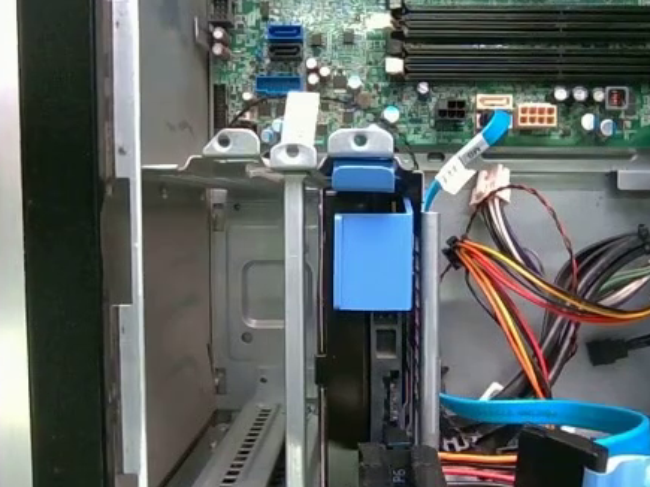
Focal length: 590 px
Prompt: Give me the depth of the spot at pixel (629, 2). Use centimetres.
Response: 27.9 cm

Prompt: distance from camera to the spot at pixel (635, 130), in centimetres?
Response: 28.3 cm

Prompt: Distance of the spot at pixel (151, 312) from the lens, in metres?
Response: 0.223 m

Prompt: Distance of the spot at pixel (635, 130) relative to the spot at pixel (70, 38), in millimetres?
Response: 256 mm

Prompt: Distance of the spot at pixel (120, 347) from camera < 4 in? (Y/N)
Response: N

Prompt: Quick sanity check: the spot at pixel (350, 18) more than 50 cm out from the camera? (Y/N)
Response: N

